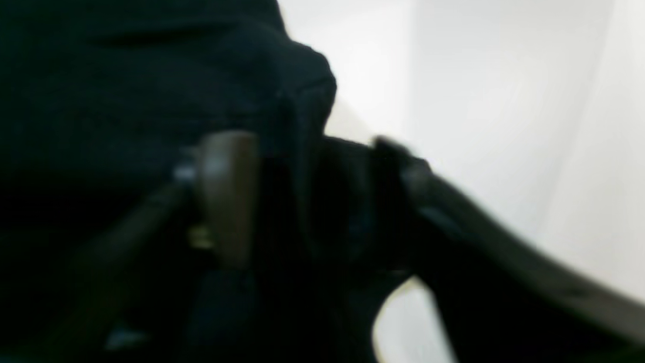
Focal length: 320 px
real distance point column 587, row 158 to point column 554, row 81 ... 0.05 m
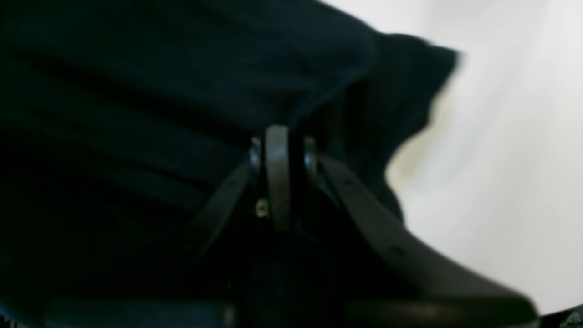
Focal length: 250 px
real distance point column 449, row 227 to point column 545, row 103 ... 0.13 m
